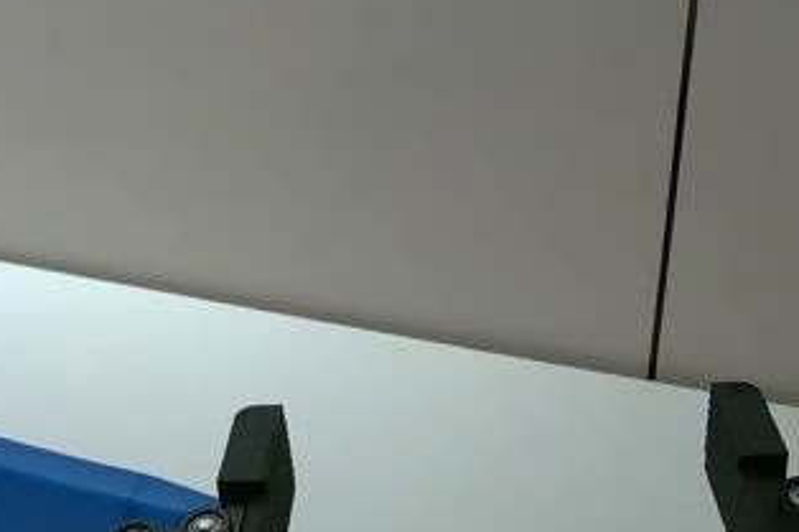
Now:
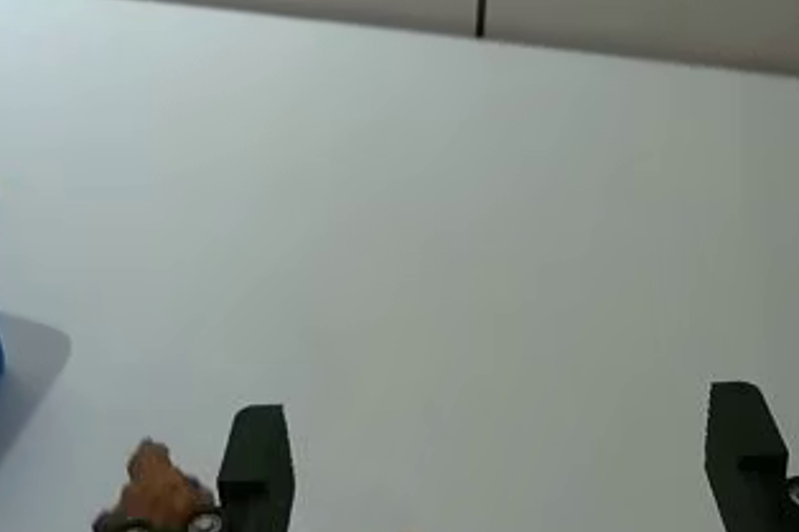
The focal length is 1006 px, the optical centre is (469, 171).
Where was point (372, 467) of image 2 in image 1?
out of view
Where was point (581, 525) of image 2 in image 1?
out of view
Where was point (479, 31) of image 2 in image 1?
[651, 374]
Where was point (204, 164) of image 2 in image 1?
[409, 491]
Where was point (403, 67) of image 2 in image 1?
[583, 406]
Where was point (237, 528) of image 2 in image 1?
on the gripper
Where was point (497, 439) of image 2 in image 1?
out of view
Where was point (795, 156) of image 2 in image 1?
out of view
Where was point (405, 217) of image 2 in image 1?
out of view
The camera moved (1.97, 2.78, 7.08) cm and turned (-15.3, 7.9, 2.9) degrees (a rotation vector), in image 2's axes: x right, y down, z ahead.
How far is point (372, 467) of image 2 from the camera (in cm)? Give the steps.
Same point in image 1: out of view, so can't triangulate
Depth: about 31.0 cm
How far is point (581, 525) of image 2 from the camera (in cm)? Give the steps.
Same point in image 1: out of view, so can't triangulate
Depth: about 29.7 cm
